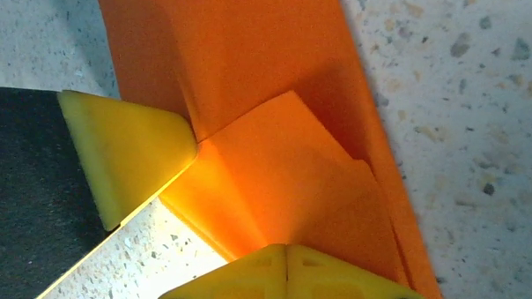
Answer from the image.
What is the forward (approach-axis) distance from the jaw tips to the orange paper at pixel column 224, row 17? 3.5 centimeters
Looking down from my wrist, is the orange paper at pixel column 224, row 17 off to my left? yes
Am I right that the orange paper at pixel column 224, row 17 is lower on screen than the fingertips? no
